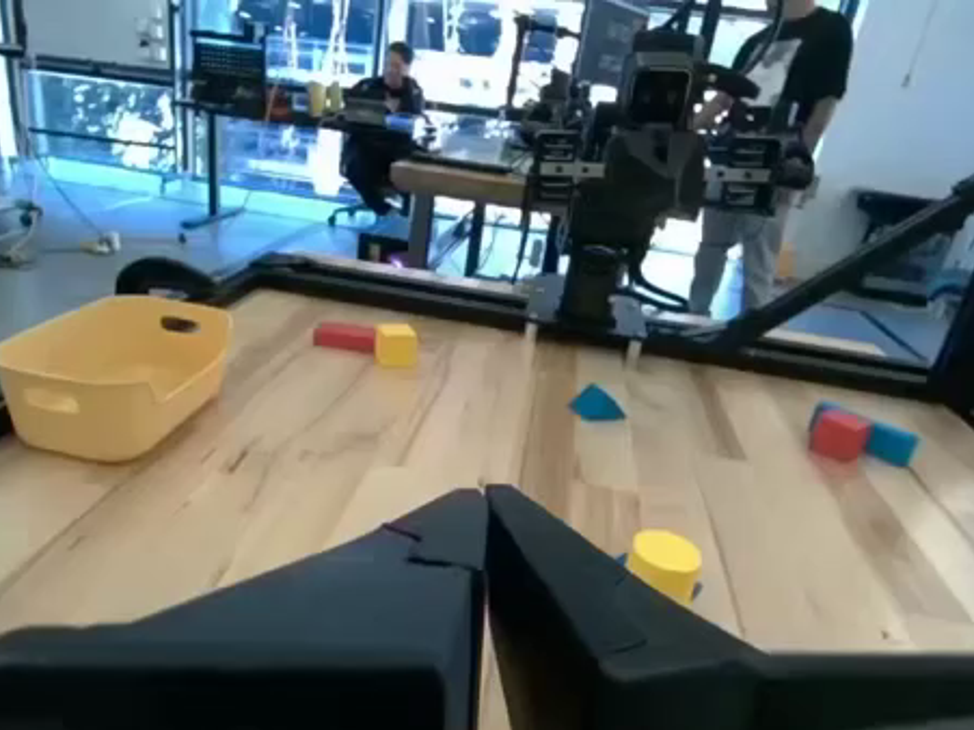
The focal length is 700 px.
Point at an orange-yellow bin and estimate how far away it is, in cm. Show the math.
Position in the image: (117, 342)
Edges: (14, 420), (230, 333)
Size in pixels = sqrt((230 - 14)**2 + (420 - 333)**2) = 233 px
True size ~ 16.2 cm
Depth = focal length * true size / size in pixels = 700 * 16.2 / 233 = 48.7 cm
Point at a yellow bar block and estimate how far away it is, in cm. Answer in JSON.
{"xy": [664, 553], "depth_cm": 30.4}
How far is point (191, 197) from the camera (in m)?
4.88
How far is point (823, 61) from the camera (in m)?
2.43
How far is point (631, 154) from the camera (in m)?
0.52
